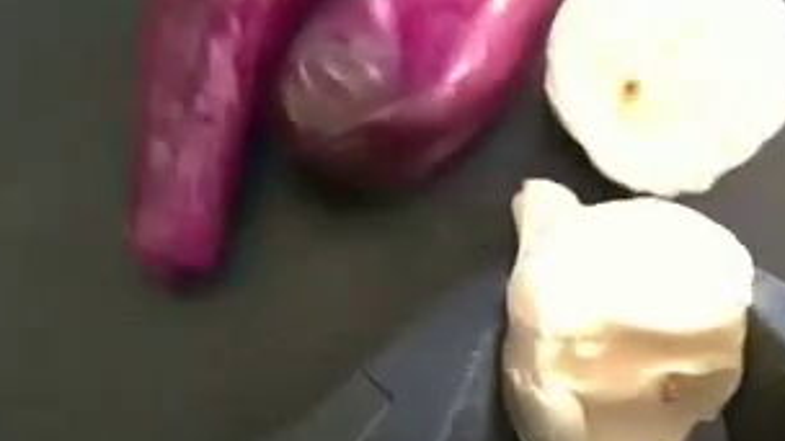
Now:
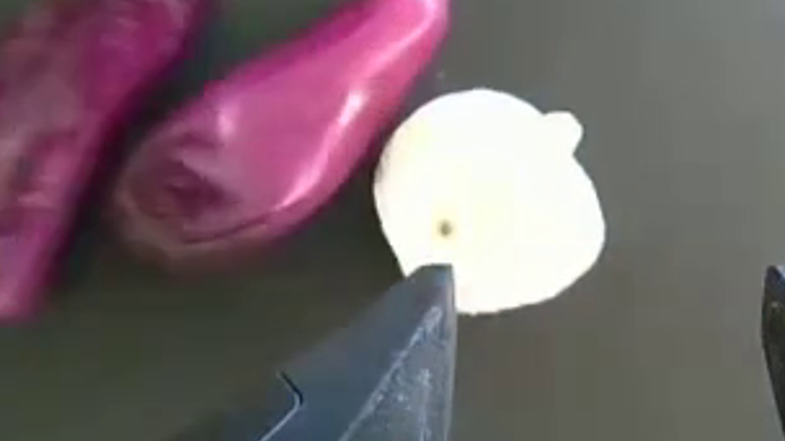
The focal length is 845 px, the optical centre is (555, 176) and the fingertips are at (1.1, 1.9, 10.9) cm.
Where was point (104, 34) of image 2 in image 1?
out of view
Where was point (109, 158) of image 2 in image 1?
[271, 73]
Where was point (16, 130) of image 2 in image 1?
[185, 42]
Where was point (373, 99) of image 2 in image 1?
out of view
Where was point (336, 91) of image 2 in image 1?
out of view
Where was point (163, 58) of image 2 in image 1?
out of view
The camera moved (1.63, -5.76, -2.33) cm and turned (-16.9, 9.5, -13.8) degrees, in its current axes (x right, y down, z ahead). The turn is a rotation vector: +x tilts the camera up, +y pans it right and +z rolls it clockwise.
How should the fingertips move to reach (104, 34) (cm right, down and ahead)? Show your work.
Match in image 1: out of view, so can't triangulate
Estimated depth ~ 12.1 cm
Right of the camera = (x - centre x) * depth / focal length = (104 - 555) * 12.1 / 845 = -6.5 cm
Down from the camera = (y - centre y) * depth / focal length = (34 - 176) * 12.1 / 845 = -2.0 cm
From the fingertips = (right, down, depth) - fingertips = (-6.5, -2.0, 12.1) - (1.1, 1.9, 10.9) = (-7.6, -3.9, 1.2) cm
Is that point where the fingertips would close? no
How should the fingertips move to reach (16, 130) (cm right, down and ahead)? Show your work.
Match in image 1: (185, 42)
Lens distortion: small
Without the rotation = (185, 42) rotated by (16.9, -9.5, 13.8) degrees = (32, -389)
Shift in y = -389 - 130 = -519 px
Pixels from centre = -389 - 176 = -565 px
Depth = (focal length * move down - pixels from centre * move ahead) / shift = (845 * (-5.76) - (-565) * (-2.33)) / (-519) = (-4867.2 - 1316.45) / (-519) = -6183.65 / (-519) = 11.9 cm
Right of the camera = (x - centre x) * depth / focal length = (16 - 555) * 11.9 / 845 = -7.6 cm
Down from the camera = (y - centre y) * depth / focal length = (130 - 176) * 11.9 / 845 = -0.6 cm
From the fingertips = (right, down, depth) - fingertips = (-7.6, -0.6, 11.9) - (1.1, 1.9, 10.9) = (-8.7, -2.5, 1.0) cm
Is that point where the fingertips would close? no
